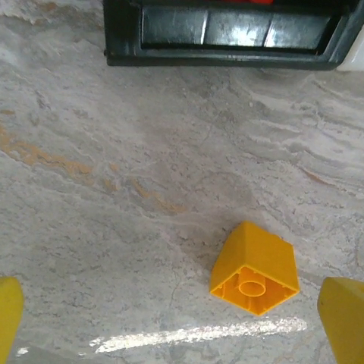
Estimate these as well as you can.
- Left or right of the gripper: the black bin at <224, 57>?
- right
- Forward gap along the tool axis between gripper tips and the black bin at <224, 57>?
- about 81 millimeters
